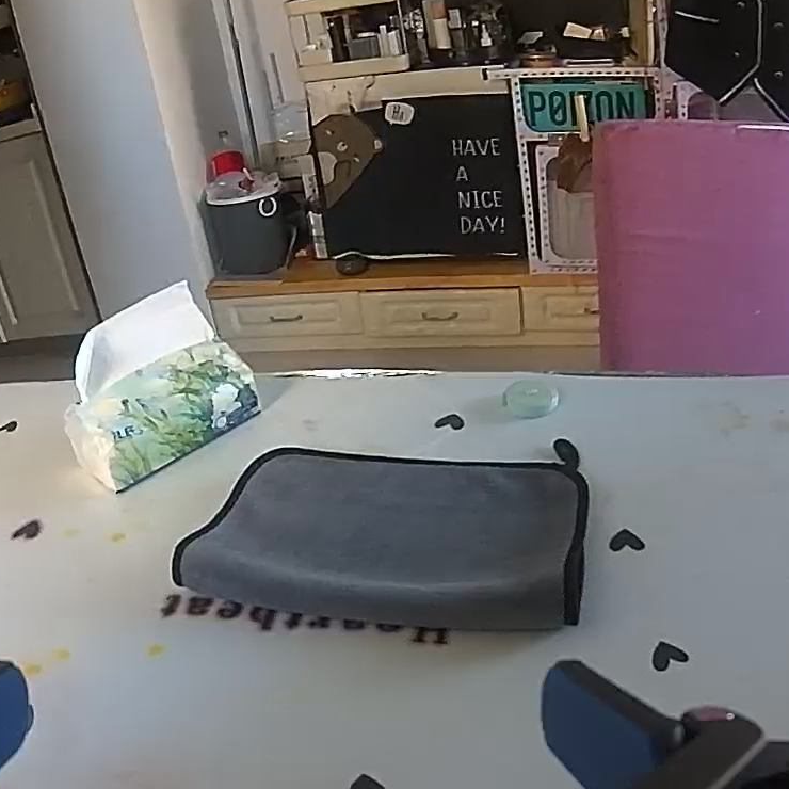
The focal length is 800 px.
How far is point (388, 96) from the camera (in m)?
2.02
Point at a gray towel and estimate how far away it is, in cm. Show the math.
Location: (413, 542)
Opposite edges: (190, 535), (584, 535)
Size in pixels = 584 - 190 = 394 px
Actual size ≈ 29.4 cm
Depth = focal length × actual size / size in pixels = 800 × 29.4 / 394 = 59.7 cm
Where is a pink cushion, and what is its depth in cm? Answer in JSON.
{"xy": [733, 239], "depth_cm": 164.0}
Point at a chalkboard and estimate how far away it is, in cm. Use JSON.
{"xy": [419, 176], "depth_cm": 212.2}
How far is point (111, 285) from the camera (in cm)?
256.2
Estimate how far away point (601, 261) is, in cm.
181.6
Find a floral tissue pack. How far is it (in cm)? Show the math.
Location: (158, 383)
Opposite edges: (67, 432), (224, 342)
Size in pixels = √((224 - 67)² + (432 - 342)²) = 181 px
Actual size ≈ 17.5 cm
Depth = focal length × actual size / size in pixels = 800 × 17.5 / 181 = 77.3 cm
